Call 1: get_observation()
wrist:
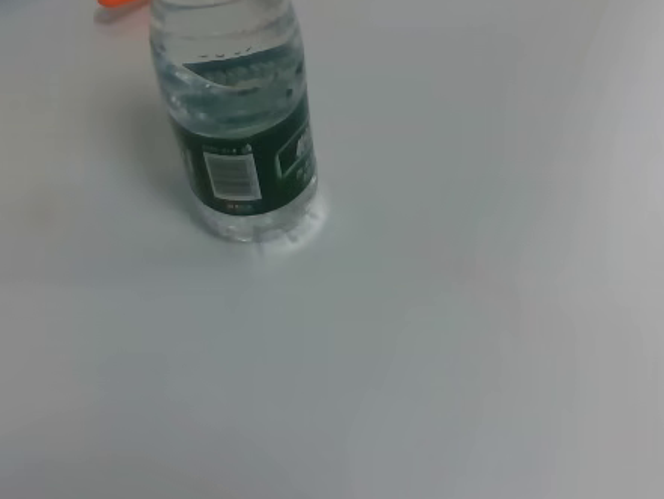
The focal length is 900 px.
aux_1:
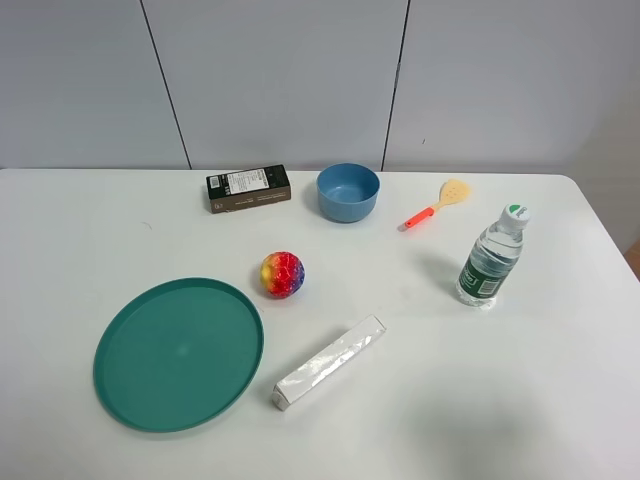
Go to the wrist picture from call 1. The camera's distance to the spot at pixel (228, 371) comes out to 0.40 m.
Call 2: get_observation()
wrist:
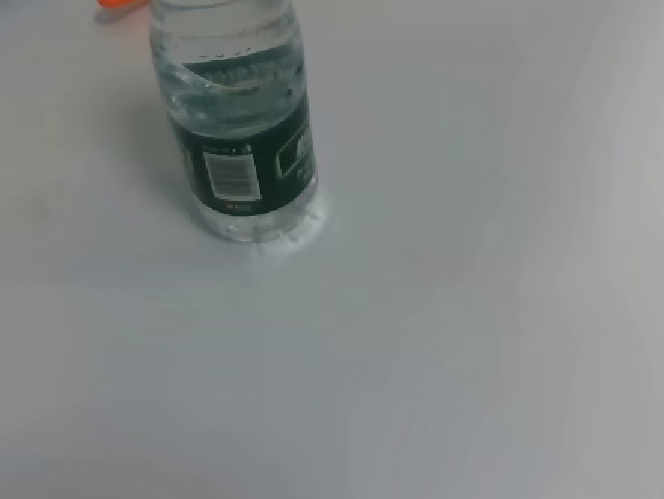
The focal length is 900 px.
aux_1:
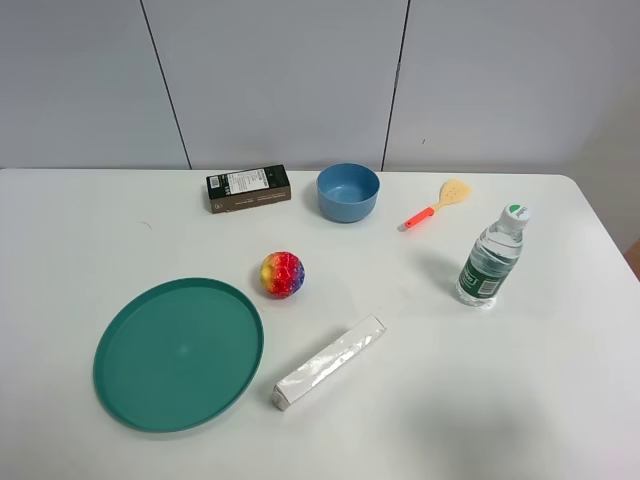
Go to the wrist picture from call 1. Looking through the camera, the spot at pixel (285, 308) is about 0.41 m away.
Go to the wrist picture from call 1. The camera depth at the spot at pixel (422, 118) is 0.47 m.
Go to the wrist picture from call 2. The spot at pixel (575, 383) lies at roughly 0.39 m from the camera.
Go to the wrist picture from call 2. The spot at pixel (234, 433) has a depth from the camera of 0.38 m.
